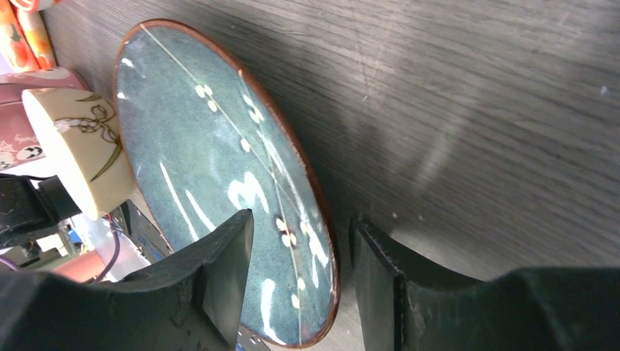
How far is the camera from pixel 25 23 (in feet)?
1.087

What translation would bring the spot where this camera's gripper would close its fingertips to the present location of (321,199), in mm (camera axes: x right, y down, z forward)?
(9, -10, -14)

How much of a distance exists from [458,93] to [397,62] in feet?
0.076

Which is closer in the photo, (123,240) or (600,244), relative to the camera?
(600,244)

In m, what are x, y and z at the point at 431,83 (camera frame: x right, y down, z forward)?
(0.041, -0.032, 0.104)

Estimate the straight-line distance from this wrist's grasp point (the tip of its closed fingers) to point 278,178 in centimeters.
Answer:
2.4

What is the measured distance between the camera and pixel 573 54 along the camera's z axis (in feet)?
0.257

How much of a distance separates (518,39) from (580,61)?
16 millimetres

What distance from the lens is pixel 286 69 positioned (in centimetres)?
14.3

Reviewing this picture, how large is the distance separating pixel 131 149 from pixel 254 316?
0.157 metres

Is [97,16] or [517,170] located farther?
[97,16]

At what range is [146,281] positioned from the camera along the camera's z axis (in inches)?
2.59

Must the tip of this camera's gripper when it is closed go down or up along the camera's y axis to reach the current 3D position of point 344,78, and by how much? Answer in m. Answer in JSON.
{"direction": "up", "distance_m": 0.058}

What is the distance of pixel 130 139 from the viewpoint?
0.771ft

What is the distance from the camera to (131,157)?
0.246 metres

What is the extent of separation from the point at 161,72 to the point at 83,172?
11.4 cm

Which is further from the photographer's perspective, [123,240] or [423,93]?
[123,240]

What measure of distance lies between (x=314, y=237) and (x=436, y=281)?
0.092m

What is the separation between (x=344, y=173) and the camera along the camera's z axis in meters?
0.145

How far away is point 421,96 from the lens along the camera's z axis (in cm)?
10.8

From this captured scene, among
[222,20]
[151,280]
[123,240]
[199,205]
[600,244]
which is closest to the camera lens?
[151,280]

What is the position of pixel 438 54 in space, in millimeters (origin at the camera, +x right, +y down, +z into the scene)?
(42, -39, 99)

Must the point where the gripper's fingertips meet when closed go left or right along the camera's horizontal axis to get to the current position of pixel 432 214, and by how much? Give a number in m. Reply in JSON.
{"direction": "right", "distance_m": 0.053}

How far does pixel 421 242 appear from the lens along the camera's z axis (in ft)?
0.436

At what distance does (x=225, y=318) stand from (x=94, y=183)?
0.203 m

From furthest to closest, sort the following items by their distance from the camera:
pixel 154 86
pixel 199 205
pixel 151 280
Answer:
pixel 199 205 > pixel 154 86 > pixel 151 280

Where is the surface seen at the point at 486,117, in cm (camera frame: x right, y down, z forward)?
(5.6, -1.9, 9.7)
